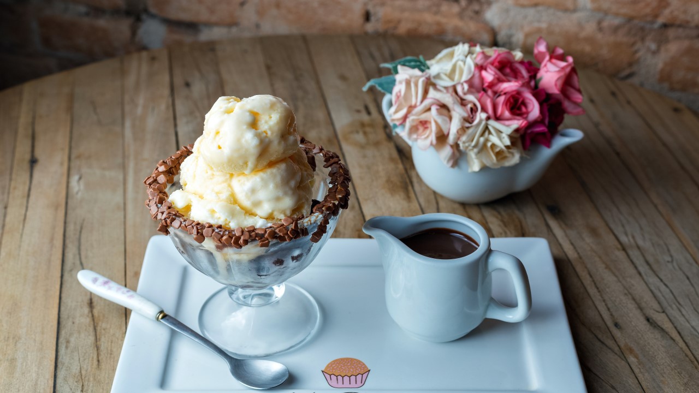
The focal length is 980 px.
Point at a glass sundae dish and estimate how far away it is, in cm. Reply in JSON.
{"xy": [251, 219], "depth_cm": 52.8}
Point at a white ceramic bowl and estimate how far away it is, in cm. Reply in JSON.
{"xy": [485, 177], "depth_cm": 68.0}
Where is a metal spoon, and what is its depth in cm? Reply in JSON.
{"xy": [155, 312], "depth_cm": 57.7}
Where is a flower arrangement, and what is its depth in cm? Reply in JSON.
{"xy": [481, 102], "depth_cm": 66.4}
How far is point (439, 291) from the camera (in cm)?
54.8
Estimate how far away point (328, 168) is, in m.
0.582
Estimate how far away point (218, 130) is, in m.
0.524
